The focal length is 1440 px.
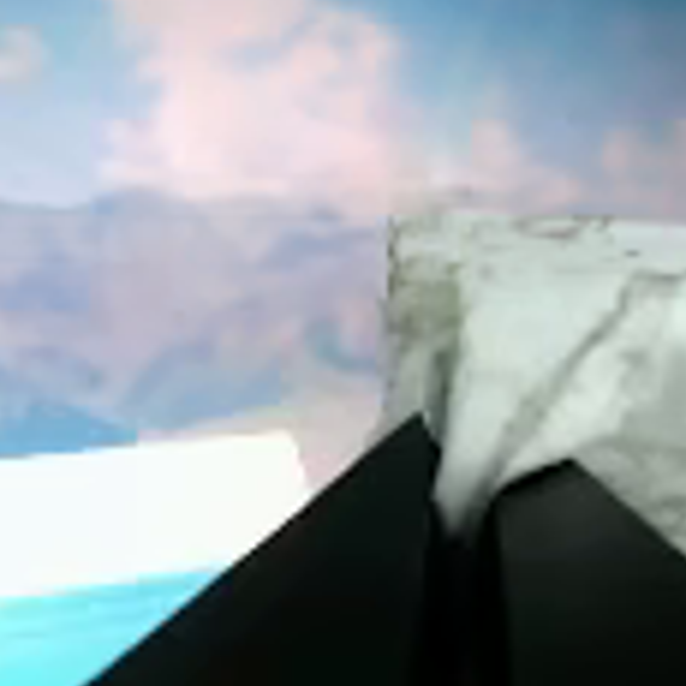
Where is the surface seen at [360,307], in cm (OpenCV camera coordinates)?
(1.0, -1.9, 76.5)

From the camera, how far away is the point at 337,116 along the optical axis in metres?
0.828

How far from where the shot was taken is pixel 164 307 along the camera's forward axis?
710 millimetres

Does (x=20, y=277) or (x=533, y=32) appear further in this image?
(x=533, y=32)

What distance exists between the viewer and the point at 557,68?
36.86 inches

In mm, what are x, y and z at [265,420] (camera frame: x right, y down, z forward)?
(-38, 38, 706)

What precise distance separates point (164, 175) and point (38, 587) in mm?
232

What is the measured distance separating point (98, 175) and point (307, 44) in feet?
0.590

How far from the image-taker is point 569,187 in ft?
2.887

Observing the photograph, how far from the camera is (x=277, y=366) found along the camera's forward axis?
72.3 cm

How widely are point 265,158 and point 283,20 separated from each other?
0.110 m

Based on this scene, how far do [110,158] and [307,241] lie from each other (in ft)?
0.368

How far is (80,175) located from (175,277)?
0.234 ft

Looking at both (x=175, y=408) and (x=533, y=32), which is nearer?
(x=175, y=408)

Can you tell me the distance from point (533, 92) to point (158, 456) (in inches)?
15.07

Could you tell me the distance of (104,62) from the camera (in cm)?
77.3

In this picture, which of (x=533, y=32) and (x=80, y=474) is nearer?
(x=80, y=474)

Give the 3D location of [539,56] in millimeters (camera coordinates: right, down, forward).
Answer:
(130, -190, 935)

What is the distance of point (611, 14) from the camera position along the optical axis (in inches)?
39.13

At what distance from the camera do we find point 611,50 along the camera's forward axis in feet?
3.184

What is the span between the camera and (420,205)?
2.691 ft
